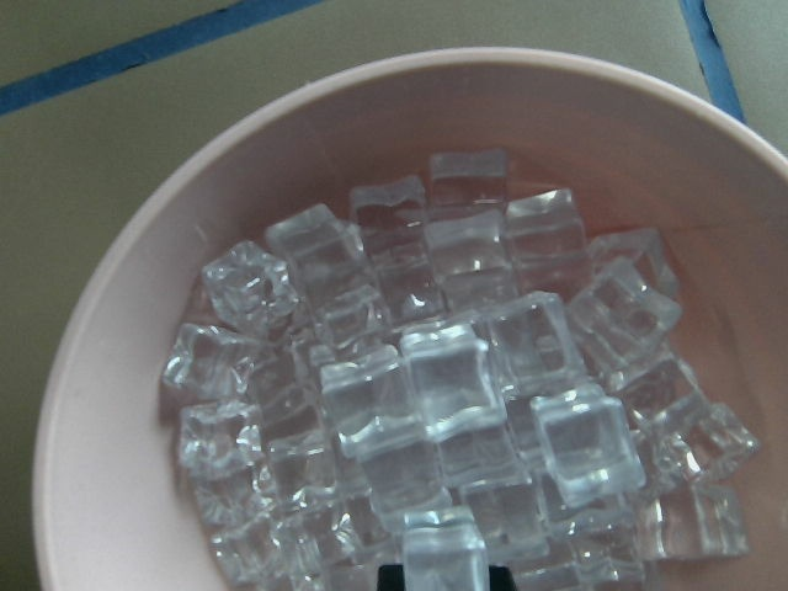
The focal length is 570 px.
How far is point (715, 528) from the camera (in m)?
0.17
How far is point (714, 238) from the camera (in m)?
0.16
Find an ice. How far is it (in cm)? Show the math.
Location: (445, 554)
Edge pixels: (403, 549), (484, 549)
Size in the image = 484 - 403 = 81 px
Real size: about 1.9 cm
Depth = focal length * real size / size in the image = 570 * 1.9 / 81 = 13.4 cm
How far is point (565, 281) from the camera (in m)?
0.17
